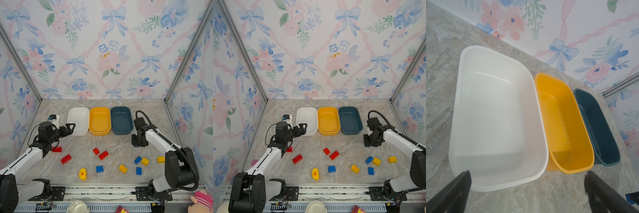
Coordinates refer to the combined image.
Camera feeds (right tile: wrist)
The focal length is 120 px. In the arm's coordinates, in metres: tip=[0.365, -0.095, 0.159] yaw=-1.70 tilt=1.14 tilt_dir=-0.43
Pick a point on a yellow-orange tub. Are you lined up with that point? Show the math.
Yellow-orange tub: pixel (562, 114)
Spot straight below the gripper: (491, 185)
Error right in the picture ≈ 0.232 m
Error up in the picture ≈ 0.201 m
Picture right, in the arm's axes = (cos(yaw), sin(yaw)) = (cos(-1.70), sin(-1.70)) = (-0.129, -0.992)
Picture up, in the arm's axes = (-sin(yaw), cos(yaw)) = (0.992, -0.129)
Move = error right × picture right + error up × picture up = 0.232 × (-0.129, -0.992) + 0.201 × (0.992, -0.129) = (0.169, -0.256) m
Goal = tip + move = (0.365, -0.095) + (0.169, -0.256) = (0.534, -0.351) m
Distance to move = √(0.169² + (-0.256)²) = 0.307 m
Lined up (within 0.02 m)? 0.307 ≥ 0.02, so no
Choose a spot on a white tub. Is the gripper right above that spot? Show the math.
White tub: pixel (463, 55)
Spot straight below the gripper: (491, 185)
Error right in the picture ≈ -0.083 m
Error up in the picture ≈ 0.183 m
Picture right, in the arm's axes = (cos(yaw), sin(yaw)) = (cos(-1.70), sin(-1.70)) = (-0.129, -0.992)
Picture up, in the arm's axes = (-sin(yaw), cos(yaw)) = (0.992, -0.129)
Move = error right × picture right + error up × picture up = -0.083 × (-0.129, -0.992) + 0.183 × (0.992, -0.129) = (0.192, 0.059) m
Goal = tip + move = (0.365, -0.095) + (0.192, 0.059) = (0.557, -0.036) m
Distance to move = √(0.192² + 0.059²) = 0.201 m
Lined up (within 0.02 m)? 0.201 ≥ 0.02, so no
